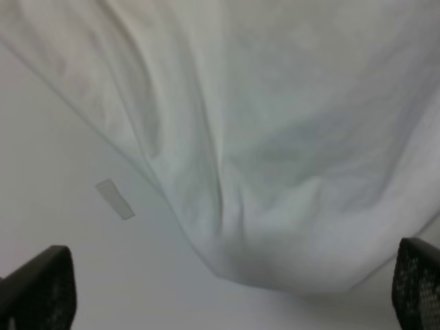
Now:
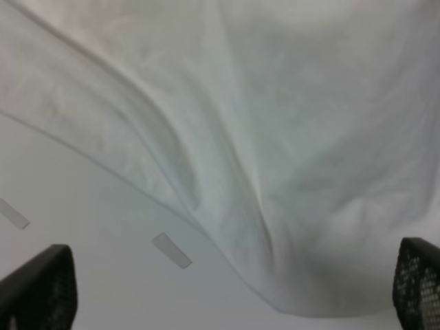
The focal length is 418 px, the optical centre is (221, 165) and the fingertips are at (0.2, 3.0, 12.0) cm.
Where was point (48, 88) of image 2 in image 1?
out of view
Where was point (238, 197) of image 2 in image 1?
[199, 153]
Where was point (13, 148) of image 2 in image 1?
out of view
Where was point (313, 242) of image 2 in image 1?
[264, 212]
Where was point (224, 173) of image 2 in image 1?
[190, 126]
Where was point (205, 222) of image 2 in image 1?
[159, 173]
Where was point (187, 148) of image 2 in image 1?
[157, 91]
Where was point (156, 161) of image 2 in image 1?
[120, 99]
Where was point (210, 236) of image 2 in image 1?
[160, 190]
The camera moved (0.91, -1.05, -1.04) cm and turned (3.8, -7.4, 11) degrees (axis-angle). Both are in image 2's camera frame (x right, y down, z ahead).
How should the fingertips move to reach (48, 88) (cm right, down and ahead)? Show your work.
In image 1: out of view, so can't triangulate
Depth by eye ≈ 25.5 cm
Right of the camera ≈ -10.4 cm
Down from the camera ≈ -4.7 cm
From the fingertips = (right, down, depth) − fingertips = (-10.4, -4.7, 25.5) − (0.2, 3.0, 12.0) = (-10.6, -7.7, 13.5) cm
Would the fingertips close on that exact spot? no
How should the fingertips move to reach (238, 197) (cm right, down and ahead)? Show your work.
In image 1: (199, 153)
Lens distortion: small
Without the rotation = (199, 153) rotated by (-3.8, 7.4, -11) degrees = (254, 180)
Parallax in y = 180 − 197 = -17 px
Pixels from centre = 180 − 165 = 15 px
Depth = (focal length × move down − pixels from centre × move ahead) / parallax = (418 × (-1.05) − 15 × (-1.04)) / (-17) = (-438.9 − (-15.6)) / (-17) = -423.3 / (-17) = 24.9 cm
Right of the camera = (x − centre x) × depth / focal length = (238 − 221) × 24.9 / 418 = 1.0 cm
Down from the camera = (y − centre y) × depth / focal length = (197 − 165) × 24.9 / 418 = 1.9 cm
From the fingertips = (right, down, depth) − fingertips = (1.0, 1.9, 24.9) − (0.2, 3.0, 12.0) = (0.8, -1.1, 12.9) cm
Would the fingertips close on that exact spot? no
